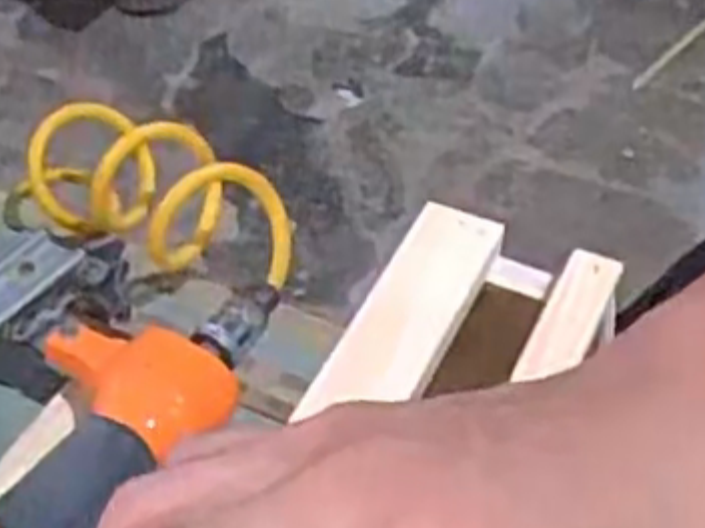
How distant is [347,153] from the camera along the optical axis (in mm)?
1479

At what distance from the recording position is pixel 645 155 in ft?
4.845

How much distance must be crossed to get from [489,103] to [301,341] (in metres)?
0.986

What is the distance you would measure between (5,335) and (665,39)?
129.0 cm

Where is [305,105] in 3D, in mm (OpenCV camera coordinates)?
(-58, -194, 1556)

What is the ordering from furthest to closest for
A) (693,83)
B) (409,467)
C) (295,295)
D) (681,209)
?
1. (693,83)
2. (681,209)
3. (295,295)
4. (409,467)

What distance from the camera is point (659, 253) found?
1.361 metres

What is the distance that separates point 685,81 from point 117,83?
699mm

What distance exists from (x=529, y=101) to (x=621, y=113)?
0.356 ft

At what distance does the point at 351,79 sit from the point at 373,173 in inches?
7.88

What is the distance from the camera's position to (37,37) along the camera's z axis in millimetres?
1603

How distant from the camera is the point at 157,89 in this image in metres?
1.538

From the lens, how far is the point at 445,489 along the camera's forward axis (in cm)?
22.5

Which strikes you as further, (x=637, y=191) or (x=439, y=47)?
(x=439, y=47)

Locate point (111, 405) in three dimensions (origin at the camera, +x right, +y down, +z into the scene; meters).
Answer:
(-0.099, 0.058, 0.509)

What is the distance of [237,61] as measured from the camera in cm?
157.9

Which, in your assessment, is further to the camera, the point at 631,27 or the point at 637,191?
the point at 631,27

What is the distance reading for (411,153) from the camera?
1.485 m

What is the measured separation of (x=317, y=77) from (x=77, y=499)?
118.1cm

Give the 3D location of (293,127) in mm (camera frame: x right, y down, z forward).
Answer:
(-71, -163, 1518)

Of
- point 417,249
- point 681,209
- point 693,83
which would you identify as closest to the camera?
point 417,249

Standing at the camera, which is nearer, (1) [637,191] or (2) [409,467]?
(2) [409,467]

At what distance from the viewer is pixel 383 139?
59.18 inches
